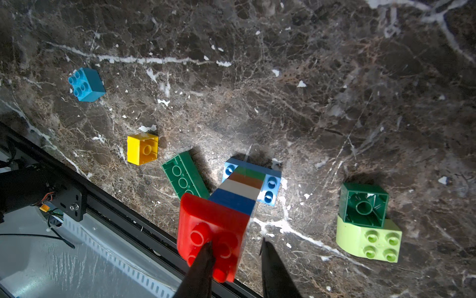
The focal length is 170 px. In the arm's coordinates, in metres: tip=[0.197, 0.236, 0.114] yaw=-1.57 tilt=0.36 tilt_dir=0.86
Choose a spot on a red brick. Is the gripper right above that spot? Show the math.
Red brick: at (206, 219)
Where the gripper would land: (236, 248)
Gap right in the image: about -0.018 m
Gap up in the image: about 0.016 m
Image right, in the arm's axes = (cos(yaw), sin(yaw)) = (cos(-1.57), sin(-1.57)) = (0.001, -1.000)
Image up, in the arm's axes = (-sin(yaw), cos(yaw)) = (1.000, 0.001)
Move = gap right * image right + gap up * image up = -0.018 * (0.001, -1.000) + 0.016 * (1.000, 0.001) = (0.016, 0.018) m
Target = tip + move = (0.197, 0.236) + (0.016, 0.018) = (0.213, 0.254) m
Length of the move = sqrt(0.016^2 + 0.018^2) = 0.024 m
Lined up (within 0.02 m)? 0.024 >= 0.02, so no
